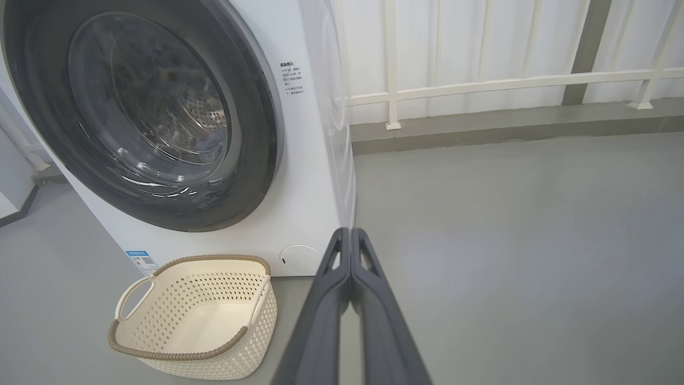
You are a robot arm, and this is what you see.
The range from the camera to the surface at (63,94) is 44 cm.
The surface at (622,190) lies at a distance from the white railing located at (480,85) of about 66 cm.
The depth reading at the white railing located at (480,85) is 117 cm.
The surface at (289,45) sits 37 cm from the camera.
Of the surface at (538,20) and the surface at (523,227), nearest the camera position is the surface at (523,227).
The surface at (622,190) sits 77 cm from the camera.
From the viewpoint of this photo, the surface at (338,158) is 55 cm away.
